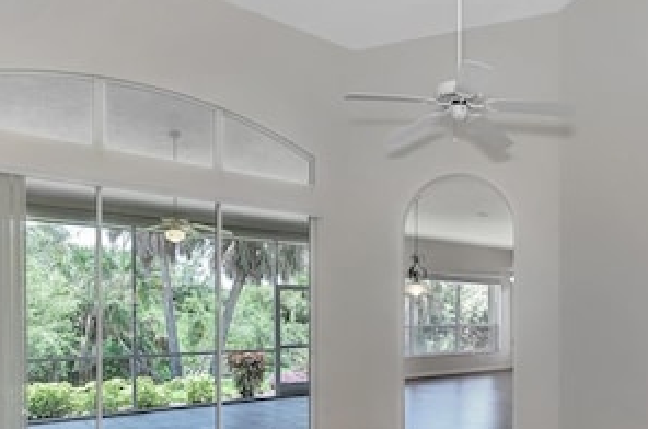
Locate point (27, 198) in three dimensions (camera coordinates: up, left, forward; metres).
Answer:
(0.05, 2.11, 5.07)

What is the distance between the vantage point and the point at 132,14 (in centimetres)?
549

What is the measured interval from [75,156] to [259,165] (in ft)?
4.93

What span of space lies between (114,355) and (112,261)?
0.79 metres

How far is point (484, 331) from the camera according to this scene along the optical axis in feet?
44.0

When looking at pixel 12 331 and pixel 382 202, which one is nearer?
pixel 12 331

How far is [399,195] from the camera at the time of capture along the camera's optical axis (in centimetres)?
617

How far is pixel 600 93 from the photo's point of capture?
528 centimetres

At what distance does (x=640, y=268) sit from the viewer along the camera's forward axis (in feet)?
15.2

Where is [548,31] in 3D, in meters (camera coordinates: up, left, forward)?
(1.91, -2.39, 5.91)

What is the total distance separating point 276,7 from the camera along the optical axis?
19.6 feet

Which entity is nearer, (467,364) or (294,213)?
(294,213)

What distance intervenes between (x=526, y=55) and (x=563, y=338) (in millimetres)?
2992

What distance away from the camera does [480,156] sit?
5.92 meters

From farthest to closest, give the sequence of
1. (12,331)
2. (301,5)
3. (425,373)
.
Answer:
(425,373)
(301,5)
(12,331)

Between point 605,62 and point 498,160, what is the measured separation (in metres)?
1.40

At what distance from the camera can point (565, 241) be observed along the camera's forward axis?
540 centimetres

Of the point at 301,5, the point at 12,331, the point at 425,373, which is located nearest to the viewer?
the point at 12,331

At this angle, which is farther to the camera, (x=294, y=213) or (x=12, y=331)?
(x=294, y=213)

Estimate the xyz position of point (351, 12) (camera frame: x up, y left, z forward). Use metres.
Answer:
(1.89, -0.36, 5.91)

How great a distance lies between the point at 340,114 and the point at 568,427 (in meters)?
4.06

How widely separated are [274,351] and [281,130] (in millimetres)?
2261

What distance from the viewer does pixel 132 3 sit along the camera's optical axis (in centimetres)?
550
